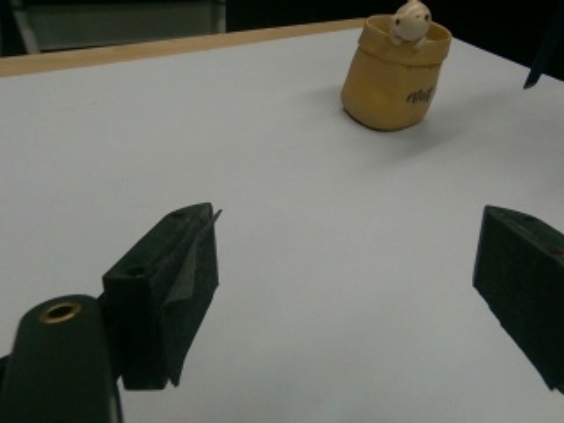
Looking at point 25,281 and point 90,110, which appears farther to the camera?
point 90,110

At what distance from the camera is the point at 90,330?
62 millimetres

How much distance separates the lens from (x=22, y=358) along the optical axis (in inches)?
2.22

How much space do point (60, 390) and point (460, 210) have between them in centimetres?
26.4

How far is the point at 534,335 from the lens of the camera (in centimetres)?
7.4

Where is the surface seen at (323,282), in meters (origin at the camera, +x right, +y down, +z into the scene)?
(0.023, 0.038, 0.205)

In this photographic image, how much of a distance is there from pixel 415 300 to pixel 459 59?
1.454 ft

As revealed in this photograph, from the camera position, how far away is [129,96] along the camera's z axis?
34.0 cm

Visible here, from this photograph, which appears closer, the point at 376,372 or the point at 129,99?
the point at 376,372

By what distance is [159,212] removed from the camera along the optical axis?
0.23m

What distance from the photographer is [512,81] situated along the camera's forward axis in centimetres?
46.7

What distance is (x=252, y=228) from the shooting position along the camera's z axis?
0.23 meters

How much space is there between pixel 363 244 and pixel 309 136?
0.408 ft

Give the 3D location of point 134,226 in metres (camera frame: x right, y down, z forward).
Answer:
(-0.084, 0.009, 0.225)

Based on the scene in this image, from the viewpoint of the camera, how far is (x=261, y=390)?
16.0 centimetres

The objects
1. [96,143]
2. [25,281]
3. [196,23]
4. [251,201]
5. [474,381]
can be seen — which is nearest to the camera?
[474,381]

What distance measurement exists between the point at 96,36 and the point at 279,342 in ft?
5.53

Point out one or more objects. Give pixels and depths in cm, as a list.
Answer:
- cup [393, 80]: 30.4 cm
